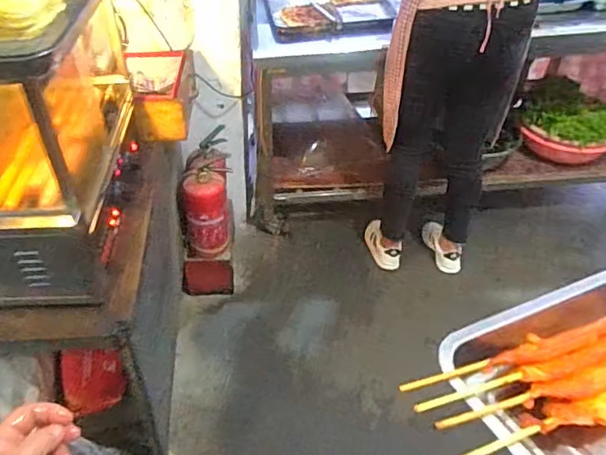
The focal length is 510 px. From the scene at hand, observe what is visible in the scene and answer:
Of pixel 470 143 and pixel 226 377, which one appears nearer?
pixel 226 377

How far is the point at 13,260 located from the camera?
0.85 meters

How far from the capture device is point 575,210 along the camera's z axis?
2266mm

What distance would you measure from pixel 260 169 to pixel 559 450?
5.224 ft

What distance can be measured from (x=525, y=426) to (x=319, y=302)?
140.7 centimetres

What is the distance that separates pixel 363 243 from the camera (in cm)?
204.3

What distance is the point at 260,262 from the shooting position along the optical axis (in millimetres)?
2055

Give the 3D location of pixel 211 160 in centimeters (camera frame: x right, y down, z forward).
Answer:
(-31.8, -23.0, 170.5)

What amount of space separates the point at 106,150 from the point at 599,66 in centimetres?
217.0

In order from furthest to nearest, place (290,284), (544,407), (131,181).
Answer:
(290,284) → (131,181) → (544,407)

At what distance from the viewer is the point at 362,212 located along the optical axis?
6.704ft

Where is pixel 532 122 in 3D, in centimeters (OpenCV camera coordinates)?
(84.0, -40.0, 206.3)

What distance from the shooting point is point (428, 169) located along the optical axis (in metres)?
1.92

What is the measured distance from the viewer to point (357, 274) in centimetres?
203.7

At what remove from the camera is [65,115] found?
1128 mm

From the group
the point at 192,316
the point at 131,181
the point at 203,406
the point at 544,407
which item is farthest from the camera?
the point at 192,316

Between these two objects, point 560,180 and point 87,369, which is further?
point 560,180

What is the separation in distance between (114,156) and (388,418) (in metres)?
1.07

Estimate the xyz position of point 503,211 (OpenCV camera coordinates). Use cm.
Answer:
(74.2, -6.5, 208.5)

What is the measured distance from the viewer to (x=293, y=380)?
1646mm

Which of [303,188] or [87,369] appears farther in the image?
[303,188]

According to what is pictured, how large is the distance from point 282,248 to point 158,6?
104.5cm

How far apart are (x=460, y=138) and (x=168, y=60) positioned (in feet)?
3.31
